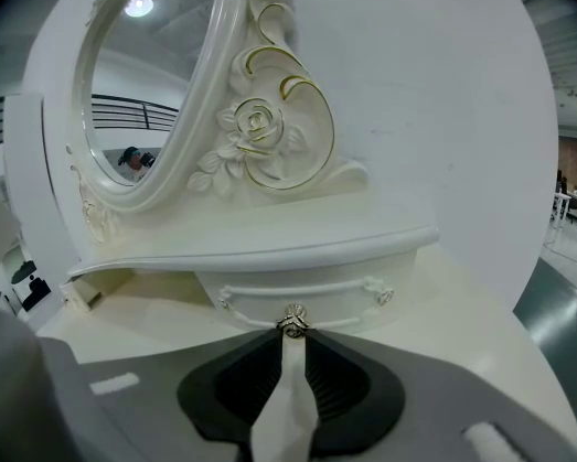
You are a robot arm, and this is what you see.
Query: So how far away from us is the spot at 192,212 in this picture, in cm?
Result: 24.7
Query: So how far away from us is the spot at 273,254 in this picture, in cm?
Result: 10.7
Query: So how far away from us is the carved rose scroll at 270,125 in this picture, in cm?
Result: 16.5
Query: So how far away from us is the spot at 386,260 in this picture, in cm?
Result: 10.5
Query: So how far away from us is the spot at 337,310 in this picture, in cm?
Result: 11.6
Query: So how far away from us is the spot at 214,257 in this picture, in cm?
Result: 11.4
